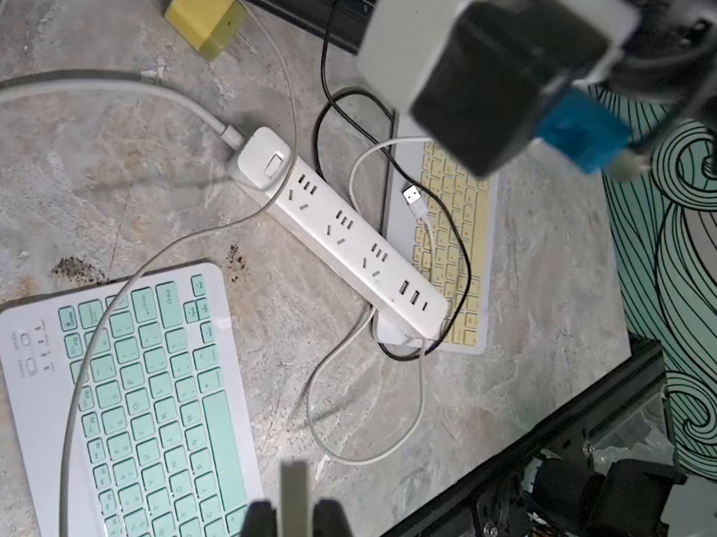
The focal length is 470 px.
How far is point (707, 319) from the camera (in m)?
0.613
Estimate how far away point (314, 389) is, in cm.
39.2
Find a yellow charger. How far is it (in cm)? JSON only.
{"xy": [206, 14], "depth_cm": 32.8}
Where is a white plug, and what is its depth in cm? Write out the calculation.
Position in the image: (313, 211)
Opposite edges: (243, 146), (439, 330)
Apparent size = √((439 - 243)² + (330 - 146)²) = 269 px
Physical size ≈ 22.3 cm
Distance from the camera = focal length × physical size / apparent size = 470 × 22.3 / 269 = 39.0 cm
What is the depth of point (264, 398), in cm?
36.9
